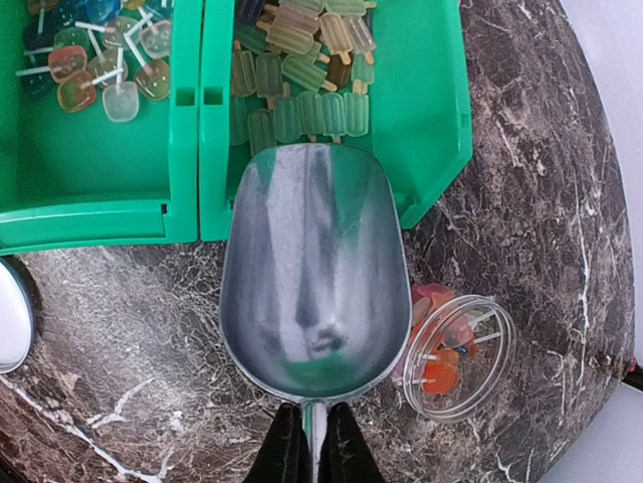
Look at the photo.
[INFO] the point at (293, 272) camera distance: 9.9 centimeters.
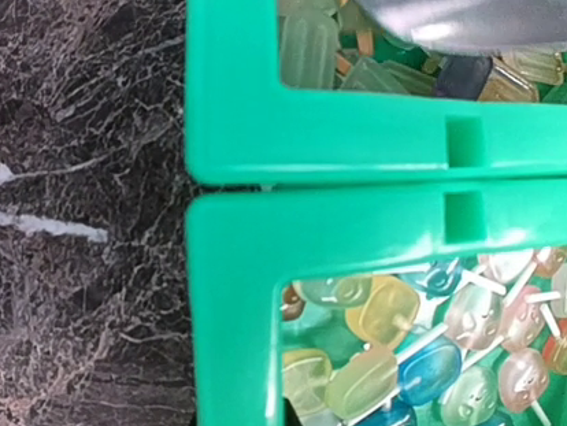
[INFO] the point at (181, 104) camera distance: 14.3 centimeters.
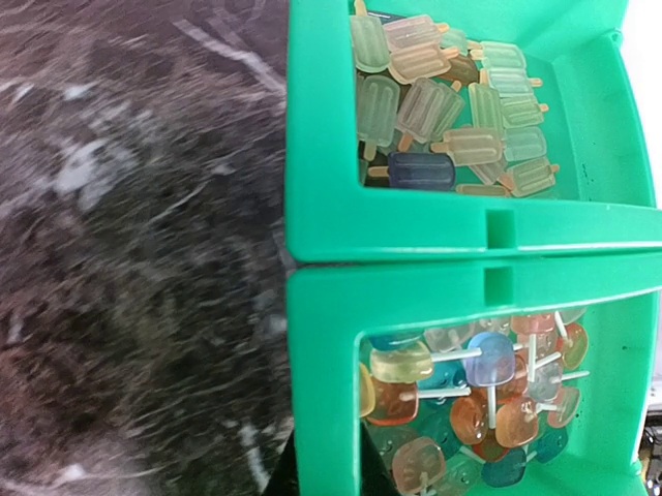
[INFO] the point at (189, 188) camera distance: 14.4 centimeters.
